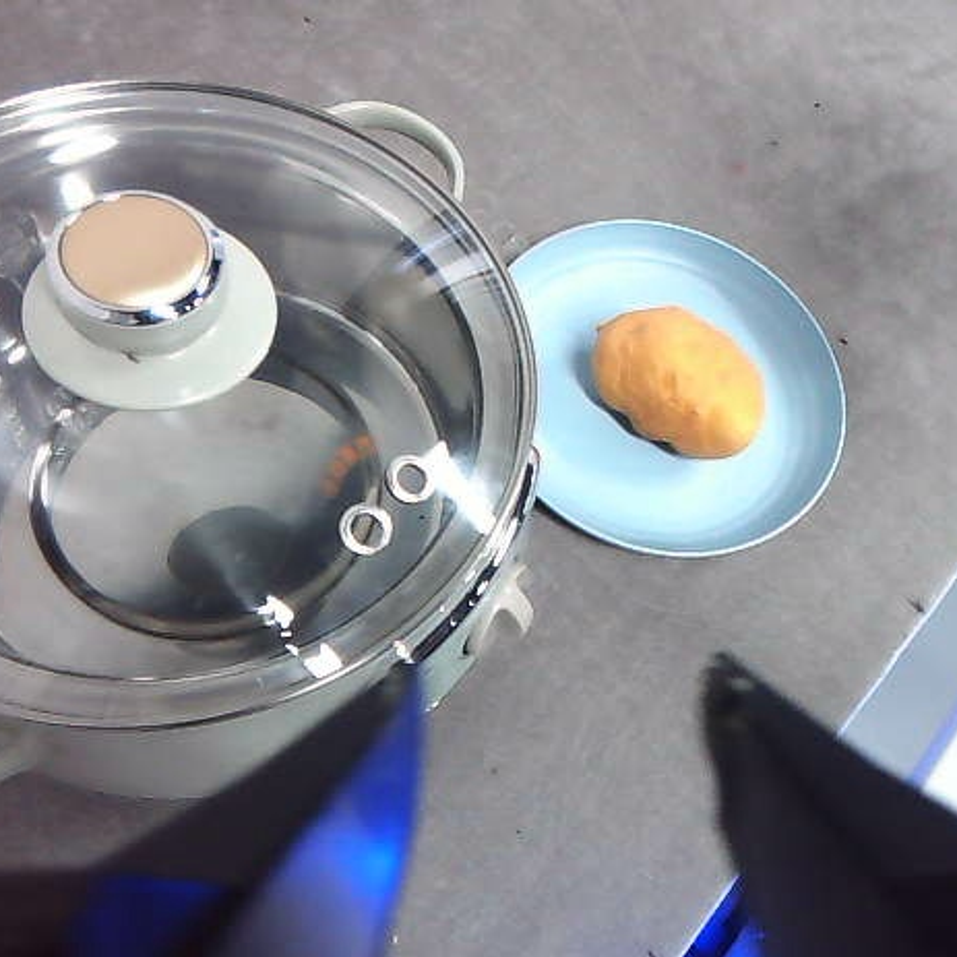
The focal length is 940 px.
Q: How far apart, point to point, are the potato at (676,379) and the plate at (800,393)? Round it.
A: roughly 4 inches
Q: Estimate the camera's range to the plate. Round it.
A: 20 inches.
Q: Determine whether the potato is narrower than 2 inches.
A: no
